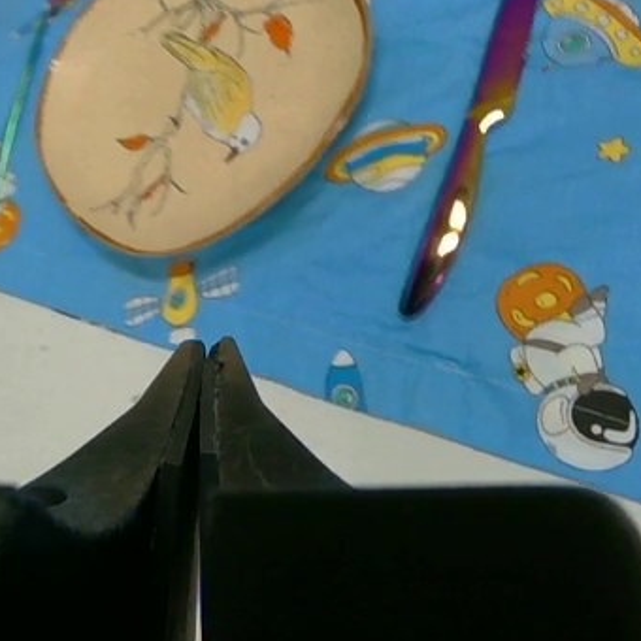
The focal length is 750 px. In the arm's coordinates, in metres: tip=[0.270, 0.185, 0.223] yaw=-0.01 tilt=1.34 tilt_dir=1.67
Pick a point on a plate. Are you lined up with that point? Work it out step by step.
Plate: pixel (204, 83)
Going straight down, the gripper lands at: (428, 480)
Gap right in the picture: about -0.092 m
Gap up in the picture: about 0.217 m
Picture right, in the arm's axes = (cos(yaw), sin(yaw)) = (cos(-0.01), sin(-0.01)) = (1.000, -0.010)
Picture up, in the arm's axes = (-sin(yaw), cos(yaw)) = (0.010, 1.000)
Move = gap right * picture right + gap up * picture up = -0.092 * (1.000, -0.010) + 0.217 * (0.010, 1.000) = (-0.090, 0.218) m
Target = tip + move = (0.270, 0.185) + (-0.090, 0.218) = (0.180, 0.403) m
Distance to move = sqrt((-0.090)^2 + 0.218^2) = 0.236 m
Lined up (within 0.02 m)? 0.236 >= 0.02, so no
